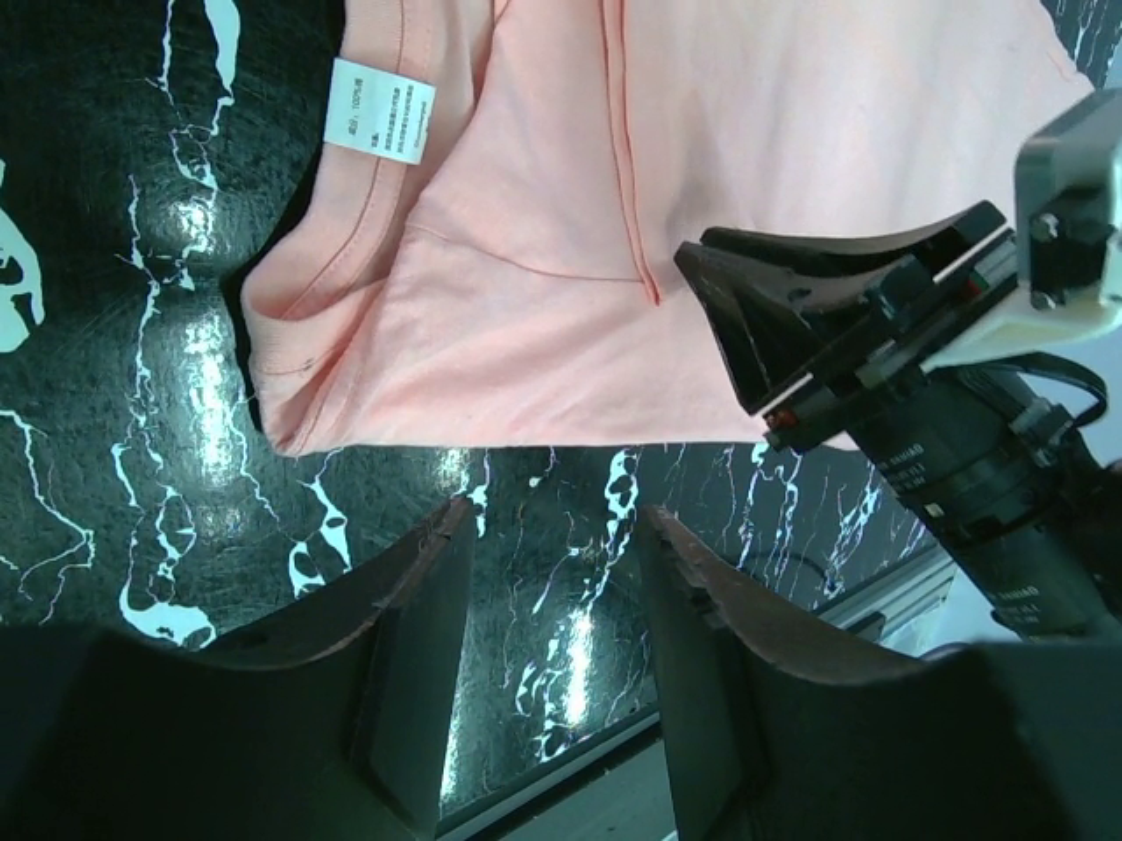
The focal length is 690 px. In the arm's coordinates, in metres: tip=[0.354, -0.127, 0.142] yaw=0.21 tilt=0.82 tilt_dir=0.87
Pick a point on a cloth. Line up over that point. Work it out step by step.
Cloth: pixel (481, 296)
Going straight down, the gripper lands at: (342, 382)
Gap right in the image ~ 0.057 m
Gap up in the image ~ 0.021 m
Image right, in the arm's axes = (cos(yaw), sin(yaw)) = (cos(0.21), sin(0.21)) = (0.978, 0.208)
Image up, in the arm's axes = (-sin(yaw), cos(yaw)) = (-0.208, 0.978)
Move = gap right * image right + gap up * image up = 0.057 * (0.978, 0.208) + 0.021 * (-0.208, 0.978) = (0.051, 0.032) m
New position = tip + move = (0.354, -0.127) + (0.051, 0.032) = (0.405, -0.095) m
Distance to move = sqrt(0.051**2 + 0.032**2) = 0.060 m
Already lined up (within 0.02 m)? 0.060 >= 0.02, so no
